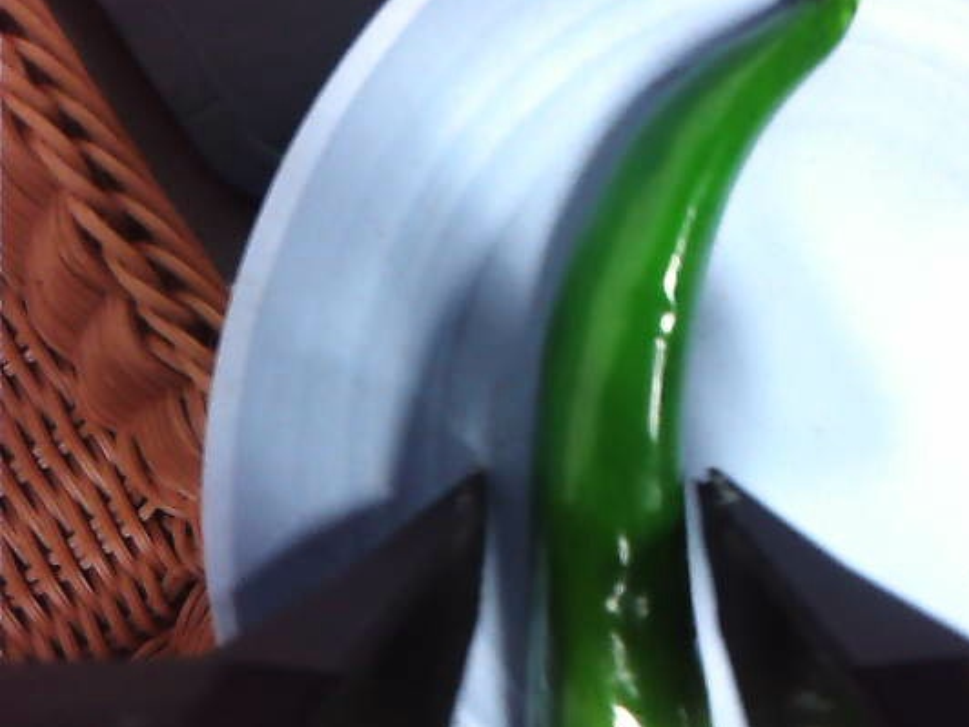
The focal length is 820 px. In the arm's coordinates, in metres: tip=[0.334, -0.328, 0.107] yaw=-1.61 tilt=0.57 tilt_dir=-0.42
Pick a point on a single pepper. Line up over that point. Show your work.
Single pepper: at (629, 365)
Spot straight below the gripper: (596, 498)
Gap right in the picture ≈ 0.002 m
Gap up in the picture ≈ 0.019 m
Picture right, in the arm's axes = (cos(yaw), sin(yaw)) = (cos(-1.61), sin(-1.61)) = (-0.039, -0.999)
Picture up, in the arm's axes = (-sin(yaw), cos(yaw)) = (0.999, -0.039)
Move = gap right × picture right + gap up × picture up = 0.002 × (-0.039, -0.999) + 0.019 × (0.999, -0.039) = (0.019, -0.003) m
Target = tip + move = (0.334, -0.328) + (0.019, -0.003) = (0.353, -0.331) m
Length of the move = √(0.019² + (-0.003)²) = 0.019 m
Lined up already (within 0.02 m)? 0.019 < 0.02, so yes
